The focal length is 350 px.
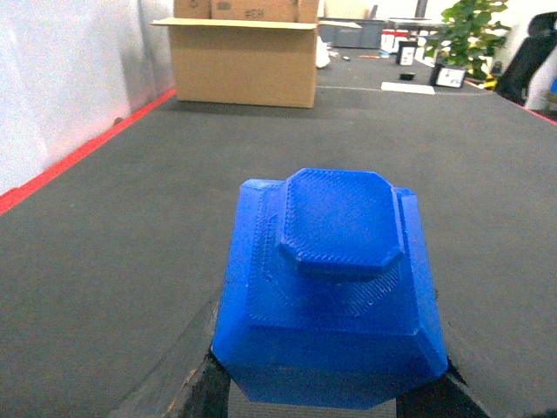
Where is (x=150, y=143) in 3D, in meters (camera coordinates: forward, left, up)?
(0.851, 0.329, 0.180)

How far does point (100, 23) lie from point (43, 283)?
74.3 cm

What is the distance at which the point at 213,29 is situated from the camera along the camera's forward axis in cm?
105.4

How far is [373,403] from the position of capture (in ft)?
0.265

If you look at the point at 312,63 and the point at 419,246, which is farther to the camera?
the point at 312,63

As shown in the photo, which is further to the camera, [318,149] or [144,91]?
[144,91]

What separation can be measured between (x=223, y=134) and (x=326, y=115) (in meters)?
0.362

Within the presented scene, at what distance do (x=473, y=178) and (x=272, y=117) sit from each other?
1.902 ft

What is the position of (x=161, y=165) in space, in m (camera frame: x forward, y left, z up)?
(0.741, 0.263, 0.109)

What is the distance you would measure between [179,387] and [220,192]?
1.964 feet

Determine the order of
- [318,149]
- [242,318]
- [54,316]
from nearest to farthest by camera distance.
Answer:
[242,318] < [54,316] < [318,149]

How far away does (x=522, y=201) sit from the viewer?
0.655 m

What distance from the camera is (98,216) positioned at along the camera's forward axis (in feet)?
1.854

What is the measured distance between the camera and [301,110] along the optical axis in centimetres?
114.5

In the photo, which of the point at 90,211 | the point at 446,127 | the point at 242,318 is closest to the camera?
the point at 242,318

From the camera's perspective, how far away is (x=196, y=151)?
2.675 ft

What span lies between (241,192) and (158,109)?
114.3cm

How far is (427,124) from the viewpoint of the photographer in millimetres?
1058

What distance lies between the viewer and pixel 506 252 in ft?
1.688

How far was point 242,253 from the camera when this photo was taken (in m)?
0.072

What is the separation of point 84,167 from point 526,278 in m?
0.796

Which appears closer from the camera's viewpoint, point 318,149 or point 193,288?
point 193,288

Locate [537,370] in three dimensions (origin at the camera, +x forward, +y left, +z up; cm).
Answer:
(34.7, -24.8, -15.1)
